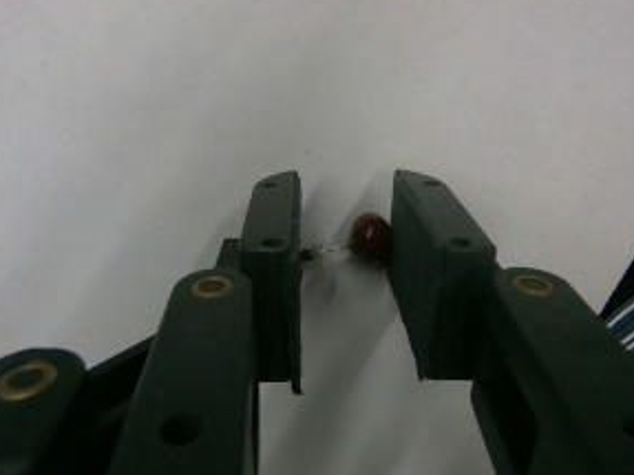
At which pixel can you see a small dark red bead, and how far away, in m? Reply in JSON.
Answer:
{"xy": [372, 235], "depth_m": 0.107}

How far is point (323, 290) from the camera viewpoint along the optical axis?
11.0cm

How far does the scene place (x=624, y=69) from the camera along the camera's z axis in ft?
0.375

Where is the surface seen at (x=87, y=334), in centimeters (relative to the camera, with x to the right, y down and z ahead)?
(-5.2, 2.2, 10.9)

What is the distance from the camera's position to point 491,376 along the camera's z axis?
7.7 cm

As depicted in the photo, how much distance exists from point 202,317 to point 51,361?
2.0 cm

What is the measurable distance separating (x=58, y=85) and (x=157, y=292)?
0.185ft

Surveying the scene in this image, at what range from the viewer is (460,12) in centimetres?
11.6

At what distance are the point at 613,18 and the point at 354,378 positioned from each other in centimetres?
10.6

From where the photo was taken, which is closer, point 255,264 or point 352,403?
point 255,264

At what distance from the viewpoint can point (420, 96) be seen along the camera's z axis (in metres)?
0.114

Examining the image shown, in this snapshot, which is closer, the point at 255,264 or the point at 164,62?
the point at 255,264

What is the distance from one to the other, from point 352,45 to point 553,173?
0.185 feet

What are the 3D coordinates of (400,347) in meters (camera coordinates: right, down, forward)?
(0.019, 0.025, 0.108)

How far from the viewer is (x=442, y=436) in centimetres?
10.6

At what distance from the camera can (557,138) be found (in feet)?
0.370

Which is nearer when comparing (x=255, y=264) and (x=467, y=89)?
(x=255, y=264)

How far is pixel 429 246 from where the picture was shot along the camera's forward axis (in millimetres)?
79
